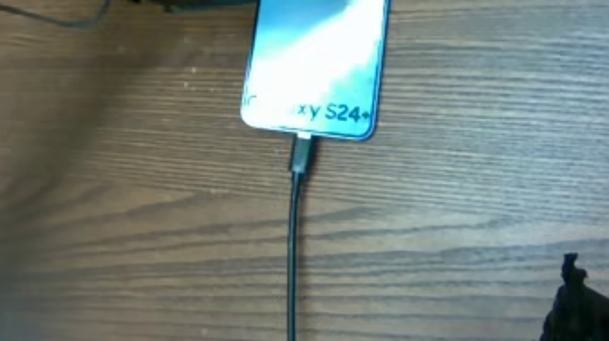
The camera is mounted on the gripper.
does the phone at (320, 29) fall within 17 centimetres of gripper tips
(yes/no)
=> No
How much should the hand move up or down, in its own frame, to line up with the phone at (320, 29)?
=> 3.7 centimetres down
